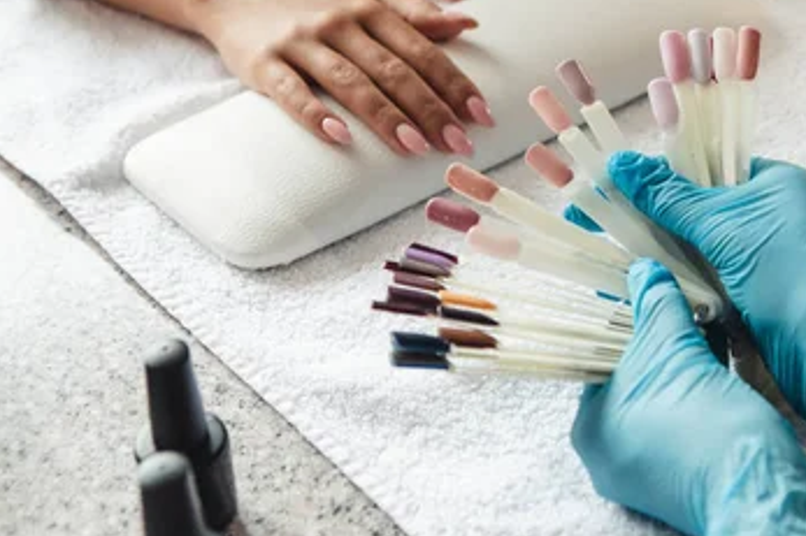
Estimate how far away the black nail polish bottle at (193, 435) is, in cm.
52.5
